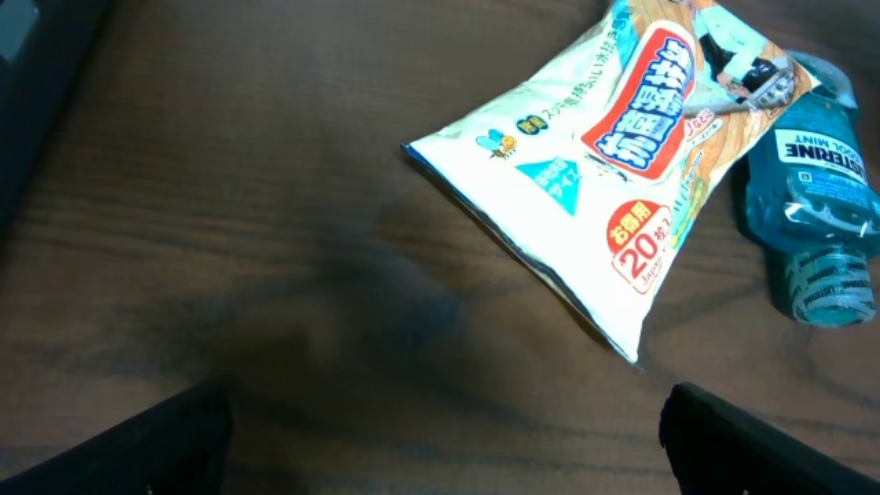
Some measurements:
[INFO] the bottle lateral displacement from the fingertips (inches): 7 right
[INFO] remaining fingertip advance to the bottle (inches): 6
